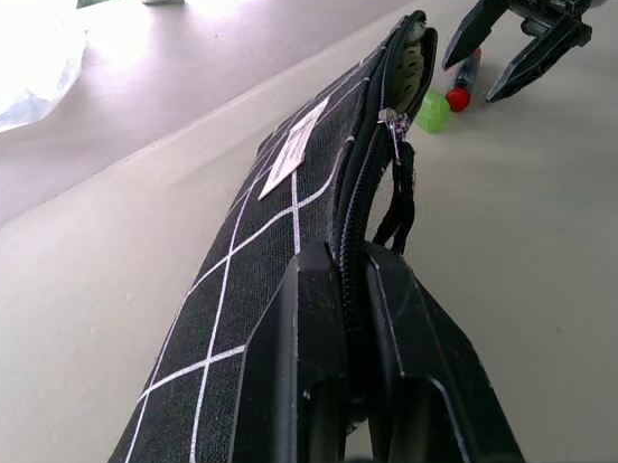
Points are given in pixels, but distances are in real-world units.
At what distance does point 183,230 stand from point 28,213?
95 mm

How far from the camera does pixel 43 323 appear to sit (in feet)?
0.62

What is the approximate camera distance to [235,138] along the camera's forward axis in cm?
31.2

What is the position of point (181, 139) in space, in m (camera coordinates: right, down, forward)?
(-0.090, -0.065, 0.312)

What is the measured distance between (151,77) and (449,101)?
26.0 cm

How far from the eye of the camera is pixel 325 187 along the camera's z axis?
12.2cm

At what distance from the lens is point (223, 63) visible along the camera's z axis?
423 millimetres

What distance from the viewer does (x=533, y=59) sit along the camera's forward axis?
0.950ft

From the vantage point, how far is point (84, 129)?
0.33 m

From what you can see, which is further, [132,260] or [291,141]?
[132,260]

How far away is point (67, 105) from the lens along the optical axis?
35.3 centimetres

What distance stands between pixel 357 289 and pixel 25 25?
0.47m

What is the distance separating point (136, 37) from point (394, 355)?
528 millimetres

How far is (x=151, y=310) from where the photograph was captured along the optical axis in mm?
195

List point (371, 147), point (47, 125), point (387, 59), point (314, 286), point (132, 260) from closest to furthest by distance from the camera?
point (314, 286)
point (371, 147)
point (387, 59)
point (132, 260)
point (47, 125)

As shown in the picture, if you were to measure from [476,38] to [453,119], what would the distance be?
2.46 inches

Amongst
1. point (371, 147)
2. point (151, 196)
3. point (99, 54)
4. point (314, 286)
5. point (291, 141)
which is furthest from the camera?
point (99, 54)

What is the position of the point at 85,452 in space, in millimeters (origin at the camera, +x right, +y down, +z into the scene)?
(-77, 76, 148)

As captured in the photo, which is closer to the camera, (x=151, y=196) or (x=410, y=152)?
(x=410, y=152)

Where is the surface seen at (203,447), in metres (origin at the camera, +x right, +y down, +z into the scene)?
(-0.027, 0.055, 0.109)

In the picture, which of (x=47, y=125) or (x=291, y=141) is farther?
(x=47, y=125)

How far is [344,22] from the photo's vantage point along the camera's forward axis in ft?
1.71

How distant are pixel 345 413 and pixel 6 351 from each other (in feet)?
0.58
